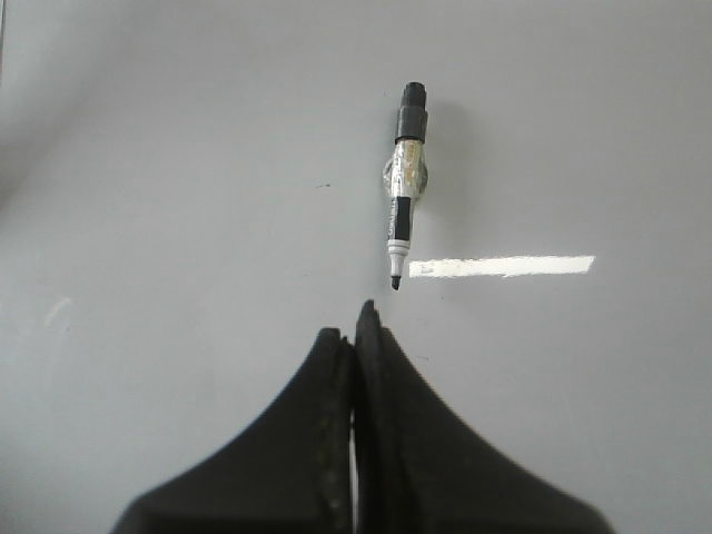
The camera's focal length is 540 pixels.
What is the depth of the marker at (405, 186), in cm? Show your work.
True span ≈ 11.5 cm
Edge pixels: (405, 87), (405, 257)
Span in the image = 257 − 87 = 170 px
Distance = focal length × true span ÷ span in the image = 540 × 11.5 ÷ 170 = 36.5 cm
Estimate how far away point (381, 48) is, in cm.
38.5
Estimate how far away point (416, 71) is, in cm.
38.1
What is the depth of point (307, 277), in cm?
36.3
